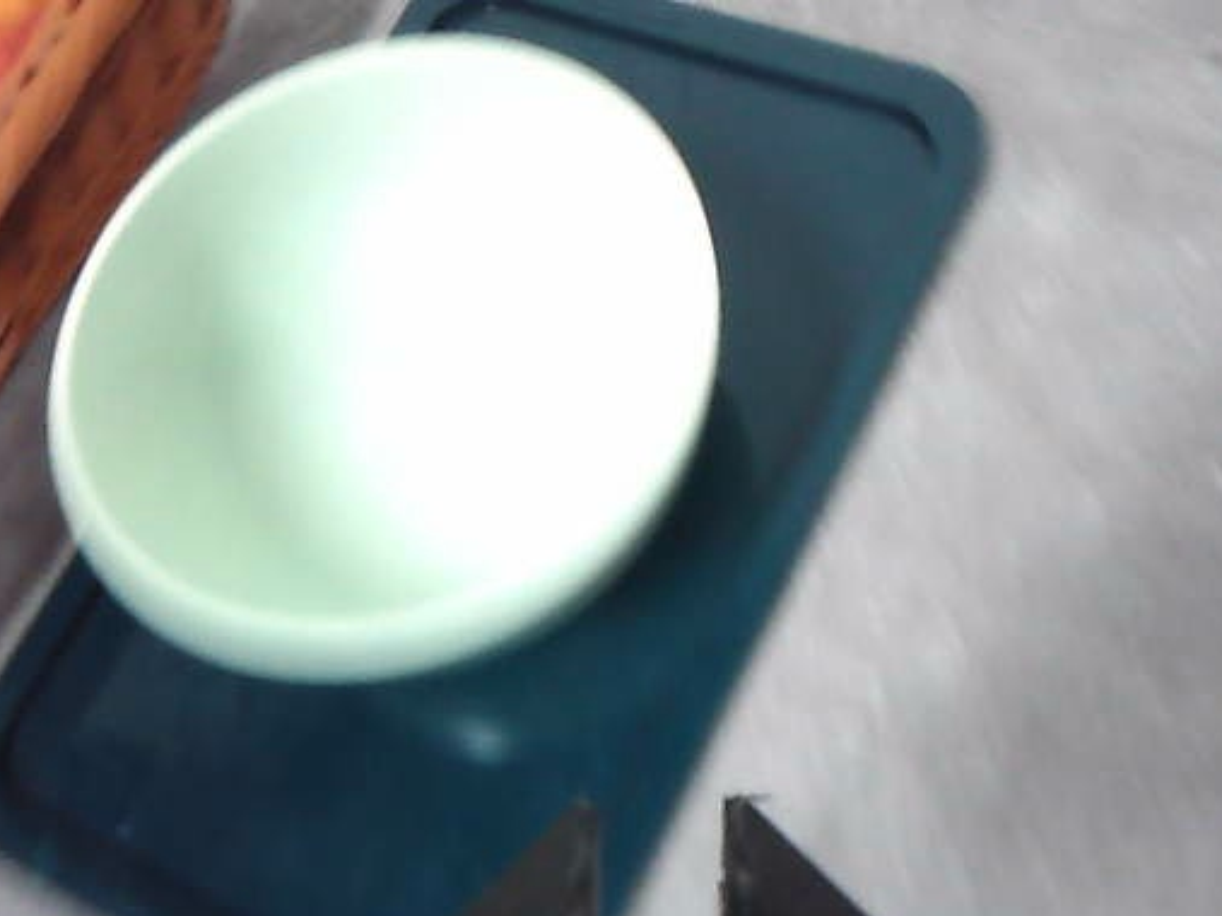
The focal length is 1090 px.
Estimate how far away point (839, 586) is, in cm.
24.4
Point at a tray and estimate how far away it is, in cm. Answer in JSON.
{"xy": [290, 832], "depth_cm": 24.3}
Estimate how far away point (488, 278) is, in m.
0.255
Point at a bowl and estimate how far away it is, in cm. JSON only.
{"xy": [386, 360], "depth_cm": 26.2}
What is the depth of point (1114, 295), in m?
0.253
